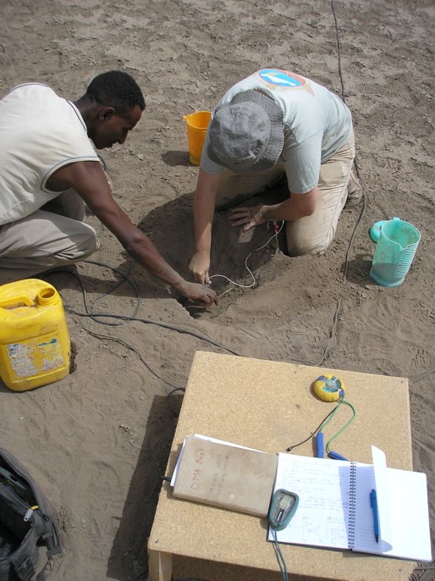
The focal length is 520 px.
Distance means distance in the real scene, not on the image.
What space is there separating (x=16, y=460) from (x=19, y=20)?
223 inches

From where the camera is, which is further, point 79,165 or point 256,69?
point 256,69

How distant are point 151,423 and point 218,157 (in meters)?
1.42

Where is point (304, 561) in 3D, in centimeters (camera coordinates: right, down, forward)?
(30, 92, 176)

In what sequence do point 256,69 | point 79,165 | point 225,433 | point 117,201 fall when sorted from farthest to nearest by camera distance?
point 256,69 > point 117,201 > point 79,165 > point 225,433

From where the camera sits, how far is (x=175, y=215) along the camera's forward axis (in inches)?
154

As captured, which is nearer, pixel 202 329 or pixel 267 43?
pixel 202 329

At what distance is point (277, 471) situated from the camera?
1978 millimetres

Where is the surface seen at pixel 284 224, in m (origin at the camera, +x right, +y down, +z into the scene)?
(0.51, -0.50, 3.91)

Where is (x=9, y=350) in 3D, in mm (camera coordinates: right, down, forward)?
(-957, 275, 2381)

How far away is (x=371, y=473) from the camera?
1.97 m

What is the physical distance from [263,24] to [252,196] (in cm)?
339

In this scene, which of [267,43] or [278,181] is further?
[267,43]

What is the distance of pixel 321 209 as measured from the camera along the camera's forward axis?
373 centimetres

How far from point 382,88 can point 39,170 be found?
413 centimetres

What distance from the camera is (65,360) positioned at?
2.61 m

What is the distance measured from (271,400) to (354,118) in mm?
3662

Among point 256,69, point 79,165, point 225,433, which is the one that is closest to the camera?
point 225,433

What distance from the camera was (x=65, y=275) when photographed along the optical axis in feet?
10.9

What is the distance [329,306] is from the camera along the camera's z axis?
3.39 metres

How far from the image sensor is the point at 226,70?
5.55m

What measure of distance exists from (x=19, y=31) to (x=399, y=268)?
508 cm

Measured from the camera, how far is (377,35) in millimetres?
6262
